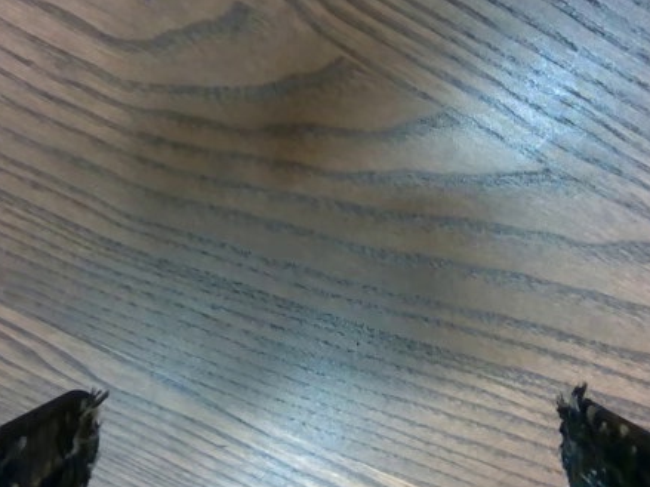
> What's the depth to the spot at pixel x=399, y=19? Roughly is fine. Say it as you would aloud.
thirteen centimetres
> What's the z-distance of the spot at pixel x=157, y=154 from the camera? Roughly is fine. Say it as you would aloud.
fourteen centimetres
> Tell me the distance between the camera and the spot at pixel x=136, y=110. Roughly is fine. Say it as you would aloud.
fourteen centimetres
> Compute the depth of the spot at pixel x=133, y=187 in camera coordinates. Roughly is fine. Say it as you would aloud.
fifteen centimetres
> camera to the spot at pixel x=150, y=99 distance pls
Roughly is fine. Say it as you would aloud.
fourteen centimetres
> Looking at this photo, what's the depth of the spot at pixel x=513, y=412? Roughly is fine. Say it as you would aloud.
sixteen centimetres
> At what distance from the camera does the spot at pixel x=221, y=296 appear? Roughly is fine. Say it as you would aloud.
sixteen centimetres
